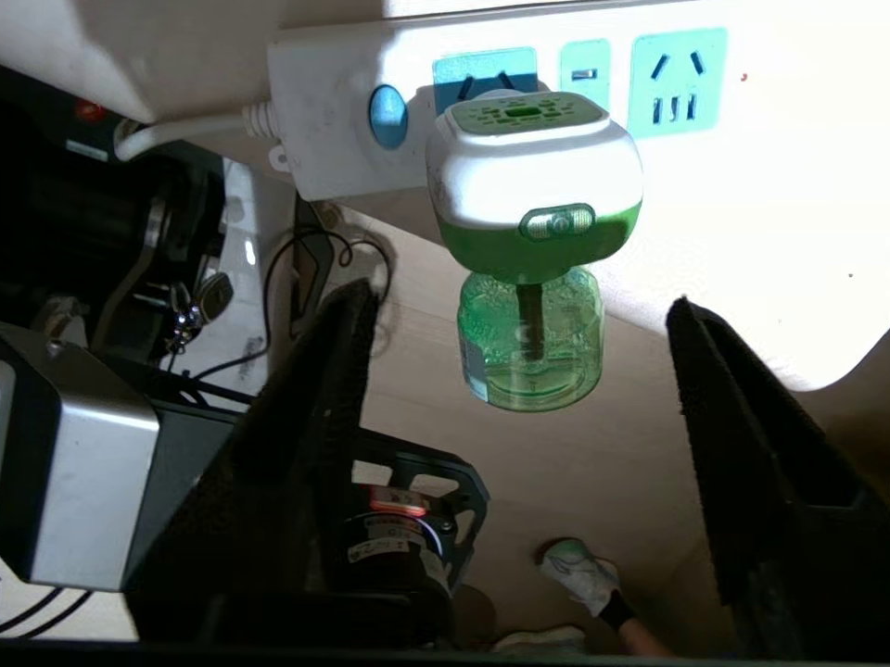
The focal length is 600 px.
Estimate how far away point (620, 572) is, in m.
1.618
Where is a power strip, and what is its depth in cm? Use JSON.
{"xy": [340, 139], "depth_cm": 20.1}
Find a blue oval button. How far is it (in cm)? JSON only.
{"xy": [387, 117], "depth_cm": 19.7}
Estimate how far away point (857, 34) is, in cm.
24.5
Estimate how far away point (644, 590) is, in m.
1.673
